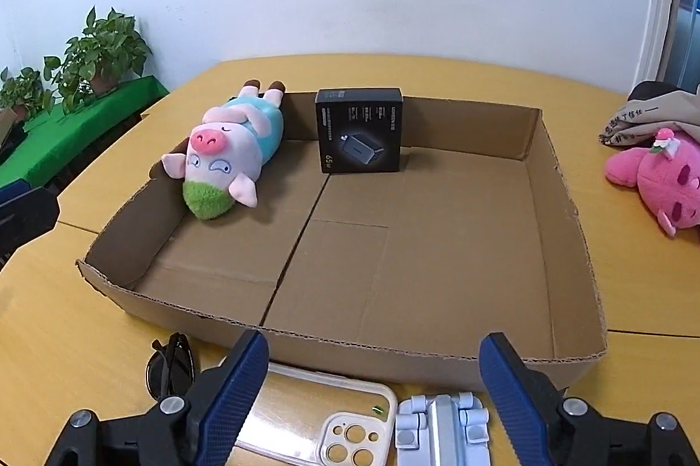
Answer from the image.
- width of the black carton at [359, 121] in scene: 0.098 m
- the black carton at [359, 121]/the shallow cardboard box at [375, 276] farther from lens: The black carton
